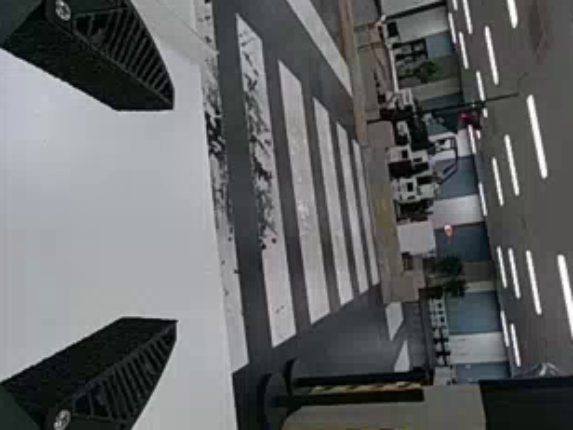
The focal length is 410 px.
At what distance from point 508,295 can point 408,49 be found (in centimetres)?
886.4

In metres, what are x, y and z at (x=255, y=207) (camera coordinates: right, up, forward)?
(-0.192, 0.048, 2.640)

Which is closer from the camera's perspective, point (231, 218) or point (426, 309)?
point (231, 218)

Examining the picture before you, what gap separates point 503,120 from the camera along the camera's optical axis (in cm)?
794.6

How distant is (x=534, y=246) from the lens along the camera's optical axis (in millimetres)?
7005

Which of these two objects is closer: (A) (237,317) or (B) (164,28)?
(B) (164,28)

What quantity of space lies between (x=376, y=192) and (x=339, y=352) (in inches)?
151.72

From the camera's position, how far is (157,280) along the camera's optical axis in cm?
57.0

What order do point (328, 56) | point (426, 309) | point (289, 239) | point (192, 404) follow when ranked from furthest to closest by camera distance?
point (426, 309) > point (328, 56) > point (289, 239) > point (192, 404)

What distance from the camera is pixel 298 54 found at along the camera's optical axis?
4079 mm

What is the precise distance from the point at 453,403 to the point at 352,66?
566.4cm

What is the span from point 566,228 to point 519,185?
268.2 cm

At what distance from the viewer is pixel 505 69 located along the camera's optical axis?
7096 mm

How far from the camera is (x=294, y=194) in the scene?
334.6 cm

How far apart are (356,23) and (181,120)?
805.8cm

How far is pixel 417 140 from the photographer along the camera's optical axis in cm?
982.2

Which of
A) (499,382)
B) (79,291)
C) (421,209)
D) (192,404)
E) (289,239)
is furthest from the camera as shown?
(421,209)

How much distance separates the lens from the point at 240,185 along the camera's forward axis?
2.50 m

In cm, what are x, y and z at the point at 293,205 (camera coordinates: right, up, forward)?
(5.9, 7.5, 327.5)

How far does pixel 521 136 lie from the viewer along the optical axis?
6654 mm

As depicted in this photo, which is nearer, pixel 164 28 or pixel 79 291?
pixel 79 291

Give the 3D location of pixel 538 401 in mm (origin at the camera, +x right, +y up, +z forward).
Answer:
(867, -643, 1313)

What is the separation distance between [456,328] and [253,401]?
1389.5cm
